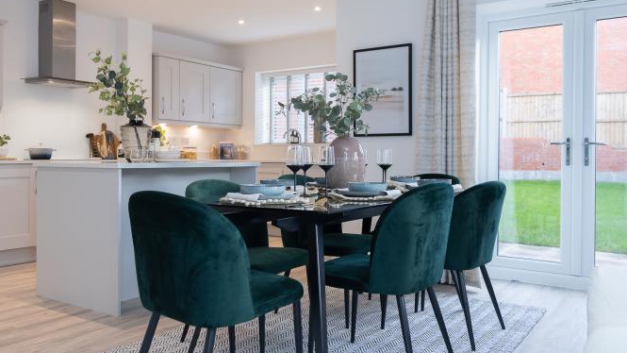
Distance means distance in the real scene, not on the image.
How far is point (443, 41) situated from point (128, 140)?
8.04 feet

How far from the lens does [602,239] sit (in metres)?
3.86

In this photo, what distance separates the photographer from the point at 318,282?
6.64 ft

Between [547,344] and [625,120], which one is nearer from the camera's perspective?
[547,344]

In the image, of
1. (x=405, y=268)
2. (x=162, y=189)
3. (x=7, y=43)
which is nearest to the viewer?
(x=405, y=268)

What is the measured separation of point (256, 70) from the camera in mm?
7360

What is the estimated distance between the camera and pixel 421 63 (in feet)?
13.9

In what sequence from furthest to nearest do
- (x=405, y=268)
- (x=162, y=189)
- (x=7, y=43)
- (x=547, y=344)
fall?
(x=7, y=43) → (x=162, y=189) → (x=547, y=344) → (x=405, y=268)

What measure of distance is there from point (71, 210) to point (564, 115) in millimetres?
3535

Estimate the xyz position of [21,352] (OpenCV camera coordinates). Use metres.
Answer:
(-1.43, 0.86, 2.65)

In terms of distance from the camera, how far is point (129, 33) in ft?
19.8

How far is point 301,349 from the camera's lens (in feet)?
7.03

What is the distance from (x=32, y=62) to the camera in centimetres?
542

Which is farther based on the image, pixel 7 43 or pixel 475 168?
pixel 7 43

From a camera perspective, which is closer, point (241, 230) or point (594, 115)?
point (241, 230)

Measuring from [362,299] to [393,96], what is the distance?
1.80 metres

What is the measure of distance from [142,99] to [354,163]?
5.07 ft

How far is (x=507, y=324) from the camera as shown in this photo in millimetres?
3051

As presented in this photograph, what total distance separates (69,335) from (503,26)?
3737mm

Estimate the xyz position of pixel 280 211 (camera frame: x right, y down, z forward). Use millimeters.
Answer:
(-125, 134, 2019)

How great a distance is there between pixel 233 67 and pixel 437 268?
5.63 m

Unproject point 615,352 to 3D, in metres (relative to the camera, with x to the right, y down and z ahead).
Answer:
(0.61, 0.36, 1.08)

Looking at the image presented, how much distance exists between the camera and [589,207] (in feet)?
12.7
